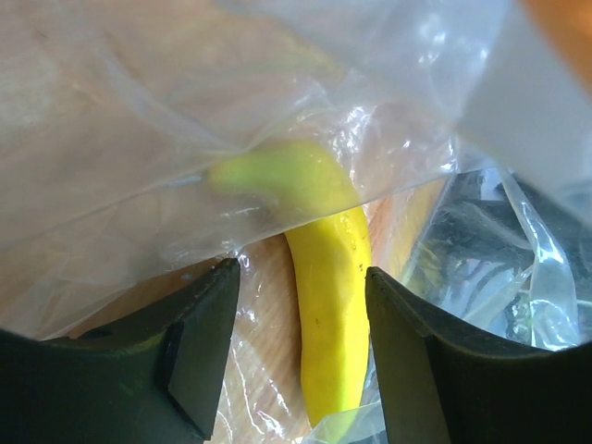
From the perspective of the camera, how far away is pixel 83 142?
0.10 meters

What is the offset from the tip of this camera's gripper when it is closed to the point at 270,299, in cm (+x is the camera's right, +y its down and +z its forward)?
(-1.4, 1.7, 2.5)

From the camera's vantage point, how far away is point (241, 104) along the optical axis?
0.15 m

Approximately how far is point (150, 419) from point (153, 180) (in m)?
0.08

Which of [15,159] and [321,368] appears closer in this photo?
[15,159]

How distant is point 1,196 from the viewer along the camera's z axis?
9.0cm

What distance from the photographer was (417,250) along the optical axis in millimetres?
325

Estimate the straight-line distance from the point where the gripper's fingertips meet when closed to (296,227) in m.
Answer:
0.02

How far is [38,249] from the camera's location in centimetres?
9.7

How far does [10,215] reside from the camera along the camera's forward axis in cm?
9.2

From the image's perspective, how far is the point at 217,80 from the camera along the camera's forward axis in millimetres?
140

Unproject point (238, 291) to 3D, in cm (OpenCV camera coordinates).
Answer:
(-2.6, 2.7, 14.7)

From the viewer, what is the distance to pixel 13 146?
91 millimetres

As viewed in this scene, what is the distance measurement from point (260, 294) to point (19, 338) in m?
0.13

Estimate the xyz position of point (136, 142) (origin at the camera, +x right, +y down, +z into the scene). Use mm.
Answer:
(-54, -27, 117)

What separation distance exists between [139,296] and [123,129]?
0.06 m

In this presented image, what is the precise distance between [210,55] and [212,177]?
0.05m

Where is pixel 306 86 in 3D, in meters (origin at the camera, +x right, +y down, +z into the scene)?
(0.002, -0.068, 0.175)

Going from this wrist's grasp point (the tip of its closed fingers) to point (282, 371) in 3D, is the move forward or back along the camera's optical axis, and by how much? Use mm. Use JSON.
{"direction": "forward", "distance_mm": 36}

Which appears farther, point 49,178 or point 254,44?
point 254,44

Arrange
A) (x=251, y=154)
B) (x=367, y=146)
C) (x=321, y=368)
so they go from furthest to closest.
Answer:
(x=367, y=146), (x=321, y=368), (x=251, y=154)

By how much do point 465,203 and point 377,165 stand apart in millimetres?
166

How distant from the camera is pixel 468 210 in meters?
0.35

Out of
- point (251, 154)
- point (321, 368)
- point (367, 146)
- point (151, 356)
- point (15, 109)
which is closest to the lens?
point (151, 356)

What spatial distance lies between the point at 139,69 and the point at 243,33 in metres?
0.05

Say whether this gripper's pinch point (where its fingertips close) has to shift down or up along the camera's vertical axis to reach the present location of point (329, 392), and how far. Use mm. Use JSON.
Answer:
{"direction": "down", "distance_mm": 62}

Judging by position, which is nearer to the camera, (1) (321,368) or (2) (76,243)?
(2) (76,243)
